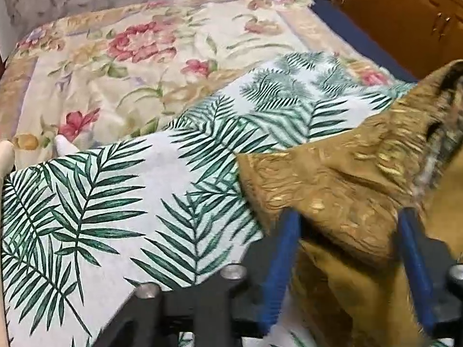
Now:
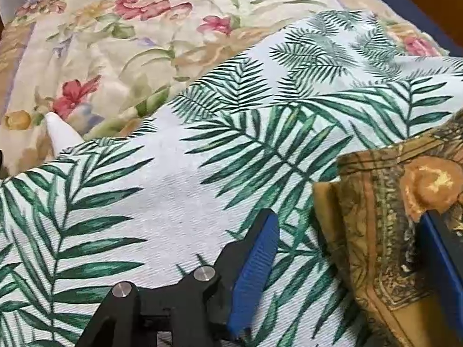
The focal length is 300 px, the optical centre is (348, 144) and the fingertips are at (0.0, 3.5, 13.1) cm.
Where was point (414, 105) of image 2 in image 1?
[315, 116]
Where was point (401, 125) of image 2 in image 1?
[304, 128]
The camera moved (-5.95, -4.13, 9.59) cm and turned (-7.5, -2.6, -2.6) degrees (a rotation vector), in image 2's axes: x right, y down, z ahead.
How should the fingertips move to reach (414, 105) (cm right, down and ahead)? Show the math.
In image 1: (315, 116)
Lens distortion: small
With the camera's turn undone = (315, 116) rotated by (7.5, 2.6, 2.6) degrees = (330, 75)
Shift in x = 330 − 414 = -84 px
Pixels from centre = 330 − 348 = -18 px
Depth = (focal length × move right − pixels from centre × move ahead) ÷ shift = (300 × (-5.95) − (-18) × 9.59) ÷ (-84) = (-1785 − (-172.62)) ÷ (-84) = -1612.38 ÷ (-84) = 19.2 cm
Right of the camera = (x − centre x) × depth ÷ focal length = (414 − 348) × 19.2 ÷ 300 = 4.2 cm
Down from the camera = (y − centre y) × depth ÷ focal length = (105 − 144) × 19.2 ÷ 300 = -2.5 cm
Offset = (right, down, depth) − fingertips = (4.2, -2.5, 19.2) − (0.0, 3.5, 13.1) = (4.2, -6.0, 6.1) cm
Is that point where the fingertips would close? no
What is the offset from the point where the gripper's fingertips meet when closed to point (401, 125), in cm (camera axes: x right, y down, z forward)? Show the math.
In image 1: (304, 128)
Lens distortion: small
With the camera's turn undone = (304, 128) rotated by (7.5, 2.6, 2.6) degrees = (319, 87)
Shift in x = 319 − 401 = -82 px
Pixels from centre = 319 − 348 = -29 px
Depth = (focal length × move right − pixels from centre × move ahead) ÷ shift = (300 × (-5.95) − (-29) × 9.59) ÷ (-82) = (-1785 − (-278.11)) ÷ (-82) = -1506.89 ÷ (-82) = 18.4 cm
Right of the camera = (x − centre x) × depth ÷ focal length = (401 − 348) × 18.4 ÷ 300 = 3.3 cm
Down from the camera = (y − centre y) × depth ÷ focal length = (125 − 144) × 18.4 ÷ 300 = -1.2 cm
Offset = (right, down, depth) − fingertips = (3.3, -1.2, 18.4) − (0.0, 3.5, 13.1) = (3.3, -4.7, 5.3) cm
Is that point where the fingertips would close? no
